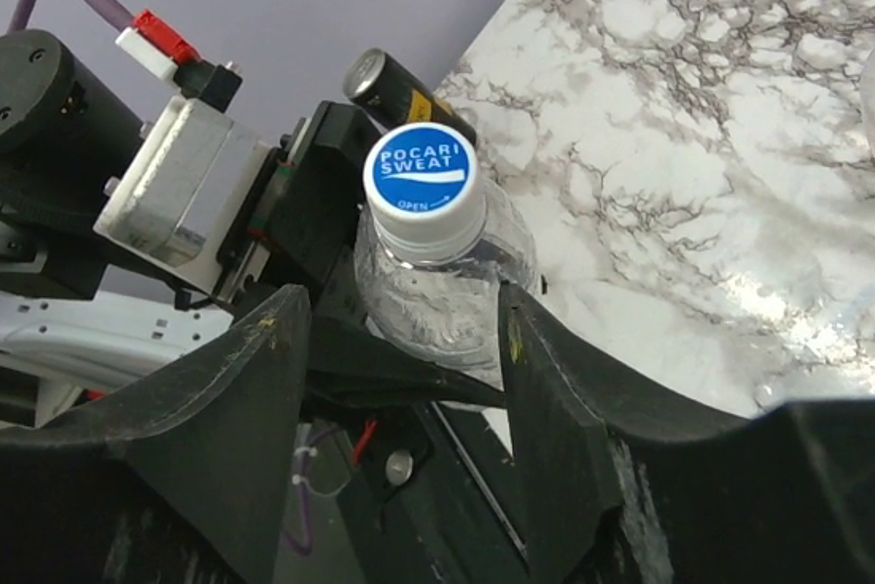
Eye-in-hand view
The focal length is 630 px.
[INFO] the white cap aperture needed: 3 cm
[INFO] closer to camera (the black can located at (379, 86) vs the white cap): the white cap
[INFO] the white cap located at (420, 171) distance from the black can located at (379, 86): 43 cm
